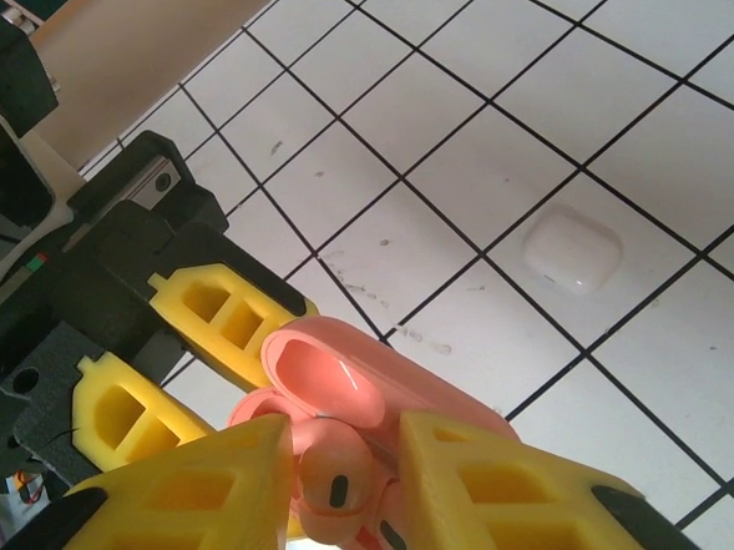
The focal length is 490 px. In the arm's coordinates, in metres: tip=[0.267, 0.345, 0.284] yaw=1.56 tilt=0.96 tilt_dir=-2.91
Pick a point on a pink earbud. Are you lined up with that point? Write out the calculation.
Pink earbud: at (338, 482)
Spot straight below the gripper: (345, 437)
Offset right in the picture ≈ -0.001 m
Offset up in the picture ≈ -0.008 m
Picture right, in the arm's axes = (cos(yaw), sin(yaw)) = (cos(1.56), sin(1.56)) = (0.011, 1.000)
Picture up, in the arm's axes = (-sin(yaw), cos(yaw)) = (-1.000, 0.011)
Move = offset right * picture right + offset up * picture up = -0.001 * (0.011, 1.000) + (-0.008) * (-1.000, 0.011) = (0.008, -0.001) m
Target = tip + move = (0.267, 0.345) + (0.008, -0.001) = (0.275, 0.344) m
Length of the move = sqrt(0.008^2 + (-0.001)^2) = 0.008 m
Lined up (within 0.02 m)? 0.008 < 0.02, so yes
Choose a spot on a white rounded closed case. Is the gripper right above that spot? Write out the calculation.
White rounded closed case: at (572, 252)
Spot straight below the gripper: (345, 437)
Offset right in the picture ≈ 0.083 m
Offset up in the picture ≈ 0.144 m
Picture right, in the arm's axes = (cos(yaw), sin(yaw)) = (cos(1.56), sin(1.56)) = (0.011, 1.000)
Picture up, in the arm's axes = (-sin(yaw), cos(yaw)) = (-1.000, 0.011)
Move = offset right * picture right + offset up * picture up = 0.083 * (0.011, 1.000) + 0.144 * (-1.000, 0.011) = (-0.143, 0.085) m
Target = tip + move = (0.267, 0.345) + (-0.143, 0.085) = (0.124, 0.430) m
Length of the move = sqrt((-0.143)^2 + 0.085^2) = 0.166 m
Lined up (within 0.02 m)? 0.166 >= 0.02, so no
